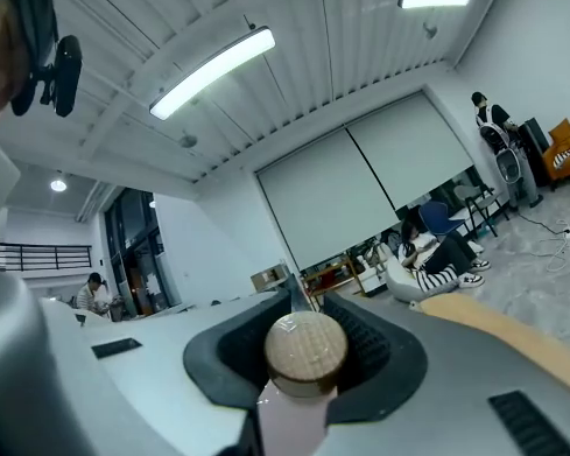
1. checking depth order, pixel <421, 288> or pixel <206, 254> nearer the camera?
Pixel <421, 288>.
2. checking depth order, pixel <314, 85> or pixel <223, 170> nearer the camera?
Pixel <314, 85>.
3. checking depth order, pixel <171, 209> or pixel <239, 58> nearer the camera?
Pixel <239, 58>.
4. depth of pixel <239, 152>
Answer in centimeters.
About 280 centimeters.
5. How far do you reckon pixel <421, 288> is from pixel <206, 254>? Answer in centimeters.
About 318 centimeters.
6. What's the length of the vector from pixel <239, 152> to pixel <314, 85>? Answer in centimeters.
About 161 centimeters.
